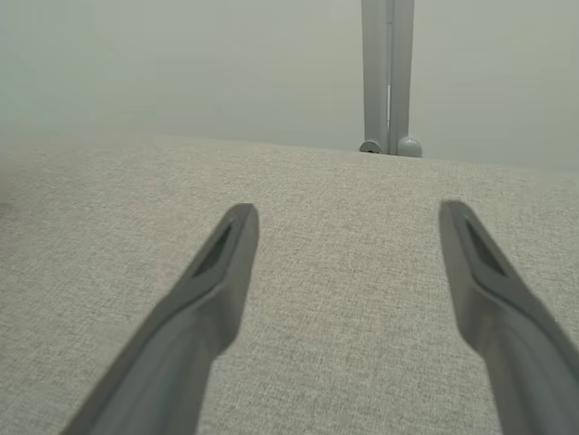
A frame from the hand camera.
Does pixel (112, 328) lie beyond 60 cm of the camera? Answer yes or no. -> No.
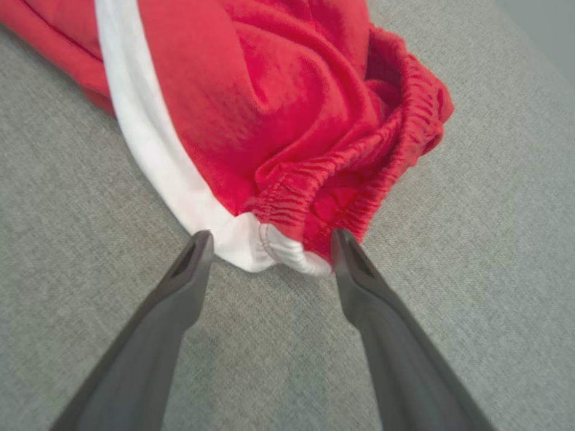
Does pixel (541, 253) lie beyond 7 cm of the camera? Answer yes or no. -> Yes.
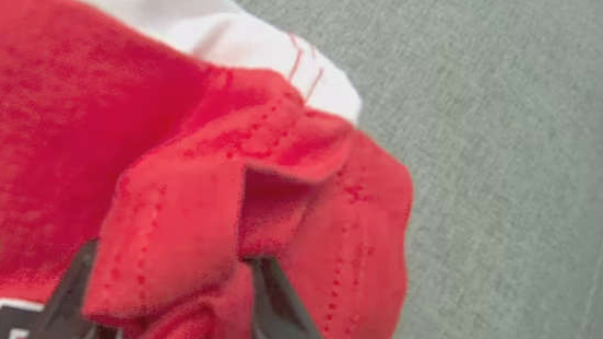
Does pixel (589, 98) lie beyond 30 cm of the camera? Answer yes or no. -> No.
